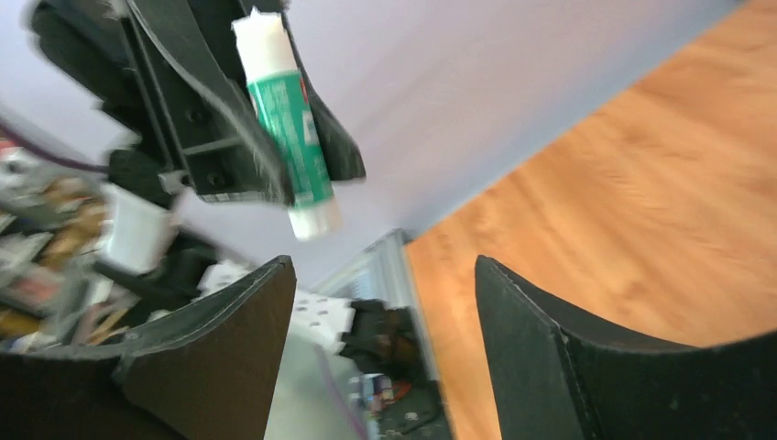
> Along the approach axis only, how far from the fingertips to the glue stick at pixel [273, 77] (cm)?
Roughly 4.0 cm
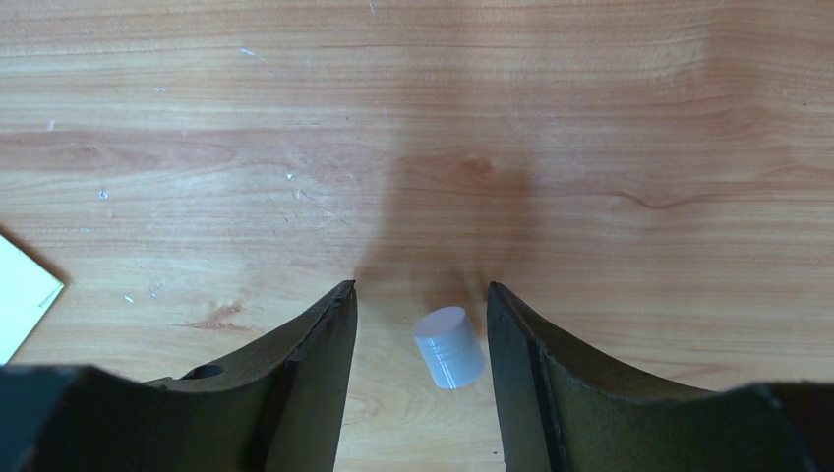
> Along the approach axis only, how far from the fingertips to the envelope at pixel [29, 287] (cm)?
Roughly 0.7 cm
